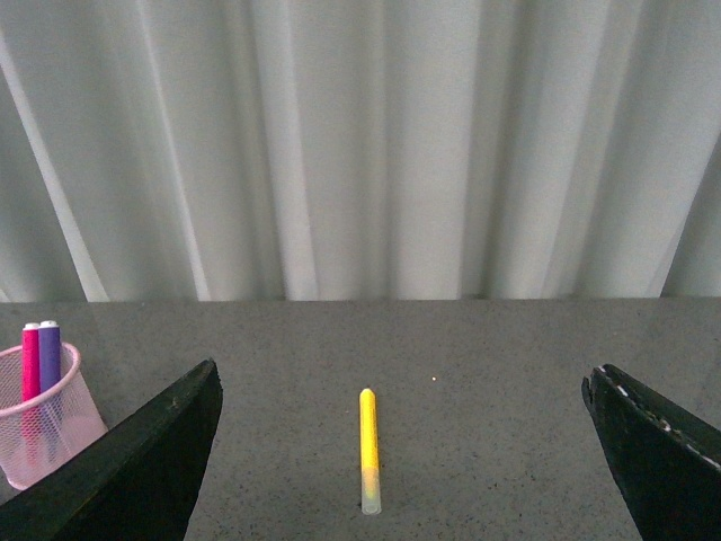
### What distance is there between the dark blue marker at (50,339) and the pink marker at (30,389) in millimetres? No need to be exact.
42 mm

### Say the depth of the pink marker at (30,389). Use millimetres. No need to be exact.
368 mm

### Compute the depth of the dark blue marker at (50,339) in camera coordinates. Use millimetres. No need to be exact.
378 mm

